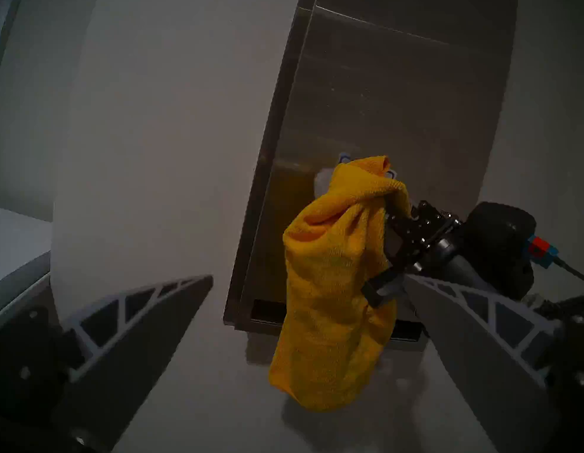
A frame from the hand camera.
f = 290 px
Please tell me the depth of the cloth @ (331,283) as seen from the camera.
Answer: Roughly 245 millimetres from the viewpoint.
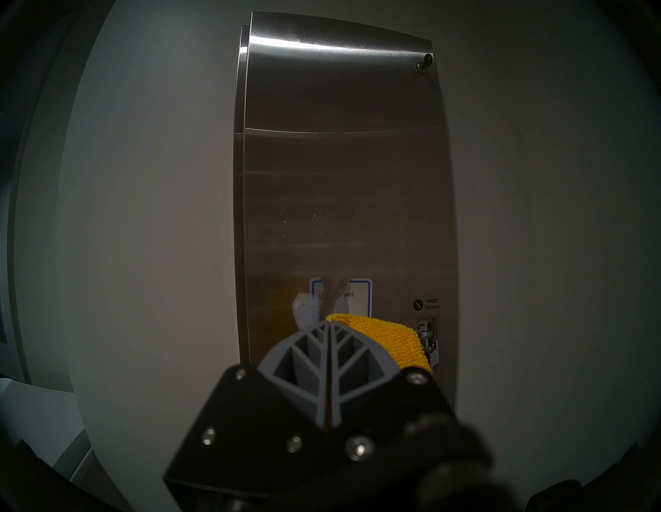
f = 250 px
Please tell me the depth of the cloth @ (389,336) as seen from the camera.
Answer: Roughly 127 millimetres from the viewpoint.
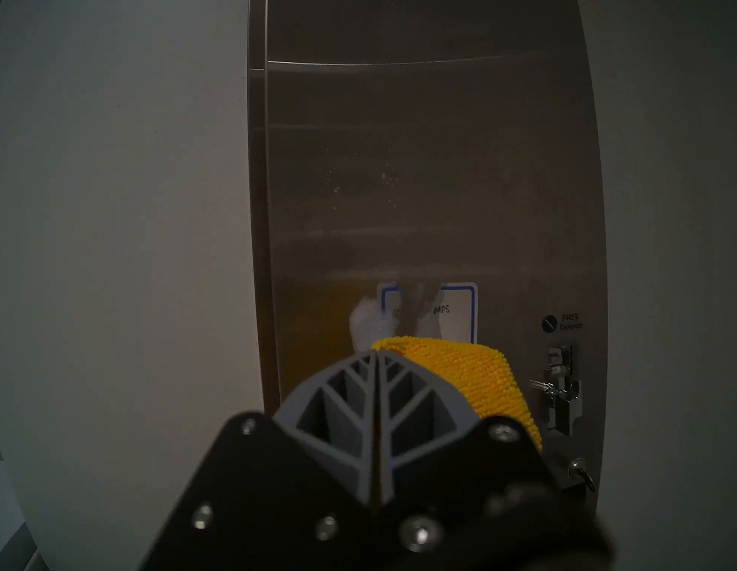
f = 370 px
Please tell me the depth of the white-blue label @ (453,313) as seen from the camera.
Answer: Roughly 295 millimetres from the viewpoint.
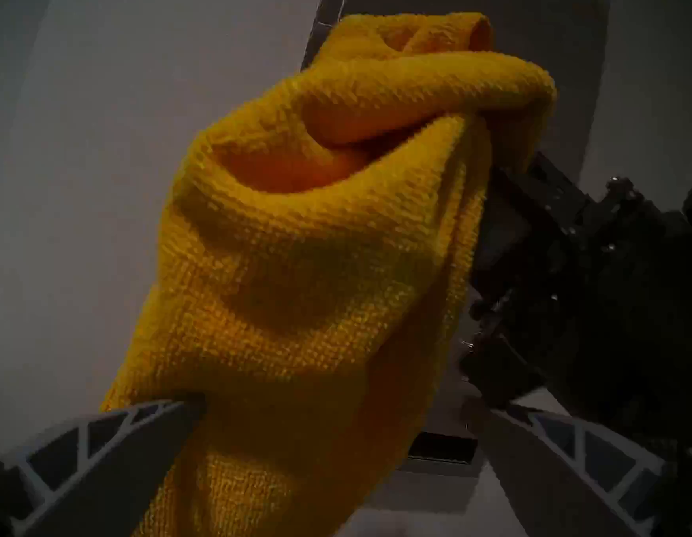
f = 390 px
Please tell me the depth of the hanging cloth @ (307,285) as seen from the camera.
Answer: Roughly 96 millimetres from the viewpoint.
